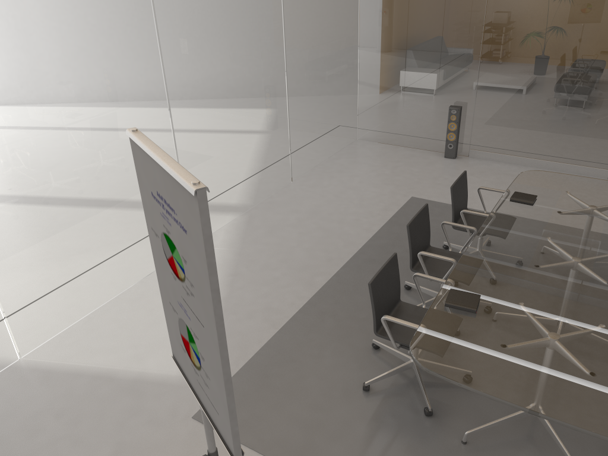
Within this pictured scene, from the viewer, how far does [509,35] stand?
20.9 feet

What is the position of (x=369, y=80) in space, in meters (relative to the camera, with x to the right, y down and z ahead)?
(0.94, -2.13, 7.59)

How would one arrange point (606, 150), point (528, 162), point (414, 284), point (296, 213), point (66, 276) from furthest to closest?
point (528, 162)
point (606, 150)
point (296, 213)
point (414, 284)
point (66, 276)

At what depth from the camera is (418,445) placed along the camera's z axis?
3133 mm

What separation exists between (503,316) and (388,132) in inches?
201

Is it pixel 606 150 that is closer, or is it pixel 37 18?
pixel 37 18

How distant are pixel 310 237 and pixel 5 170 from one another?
9.35ft

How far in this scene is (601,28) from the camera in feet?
19.2

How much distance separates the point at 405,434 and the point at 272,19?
4.36 metres

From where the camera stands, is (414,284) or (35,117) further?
(414,284)

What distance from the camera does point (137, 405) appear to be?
3.50 metres

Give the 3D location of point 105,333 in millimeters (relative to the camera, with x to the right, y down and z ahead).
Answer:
(-1571, 839, 4166)

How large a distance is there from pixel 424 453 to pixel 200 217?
2.35 meters

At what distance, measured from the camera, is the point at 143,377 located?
372 cm

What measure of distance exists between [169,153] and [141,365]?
193 cm

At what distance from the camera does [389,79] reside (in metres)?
7.41

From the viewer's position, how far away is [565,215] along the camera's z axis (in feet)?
13.5

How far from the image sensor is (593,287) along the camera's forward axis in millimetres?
3248

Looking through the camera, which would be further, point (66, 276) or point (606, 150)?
point (606, 150)

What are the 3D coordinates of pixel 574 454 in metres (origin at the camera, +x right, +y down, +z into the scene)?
(1.56, 1.31, 3.04)

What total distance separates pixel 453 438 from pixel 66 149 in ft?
10.9

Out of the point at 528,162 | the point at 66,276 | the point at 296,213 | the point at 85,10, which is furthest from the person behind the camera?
the point at 528,162

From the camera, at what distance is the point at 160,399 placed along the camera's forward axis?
353 cm
